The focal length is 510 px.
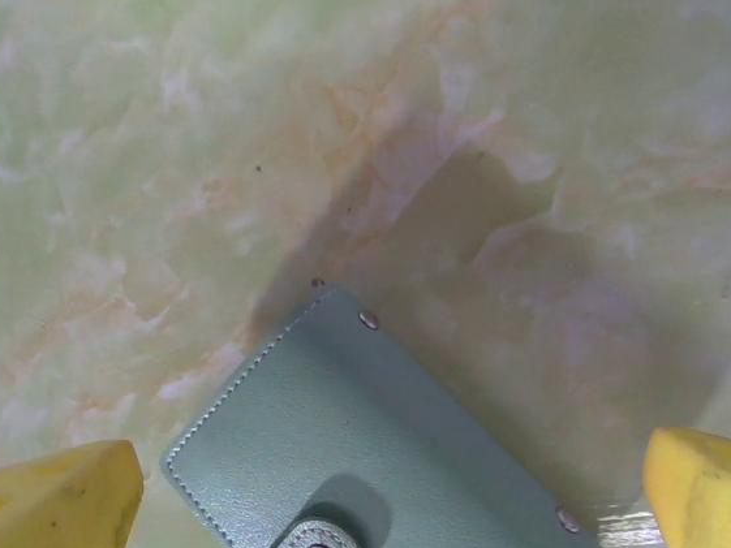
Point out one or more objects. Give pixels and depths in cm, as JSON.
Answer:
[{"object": "card holder", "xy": [352, 402], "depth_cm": 13.4}]

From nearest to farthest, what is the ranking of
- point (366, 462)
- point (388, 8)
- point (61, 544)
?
point (61, 544), point (366, 462), point (388, 8)

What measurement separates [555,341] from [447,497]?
0.168 feet

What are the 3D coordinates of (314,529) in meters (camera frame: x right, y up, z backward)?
(-0.013, -0.066, -0.132)

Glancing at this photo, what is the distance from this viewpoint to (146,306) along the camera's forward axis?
17.5 centimetres

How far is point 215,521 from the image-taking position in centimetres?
14.7

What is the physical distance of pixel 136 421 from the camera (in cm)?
17.5

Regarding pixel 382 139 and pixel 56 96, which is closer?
pixel 382 139

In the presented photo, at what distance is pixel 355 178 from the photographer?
15.6cm

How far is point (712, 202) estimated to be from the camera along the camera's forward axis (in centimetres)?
13.1

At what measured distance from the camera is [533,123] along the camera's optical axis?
14.2cm

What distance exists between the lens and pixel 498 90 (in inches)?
5.71

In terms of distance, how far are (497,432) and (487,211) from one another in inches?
2.51

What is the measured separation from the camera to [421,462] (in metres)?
0.13

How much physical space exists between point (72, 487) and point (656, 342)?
0.14m

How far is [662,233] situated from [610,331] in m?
0.03

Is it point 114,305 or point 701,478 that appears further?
point 114,305

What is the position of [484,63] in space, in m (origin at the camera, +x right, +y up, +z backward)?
(0.035, 0.062, -0.146)
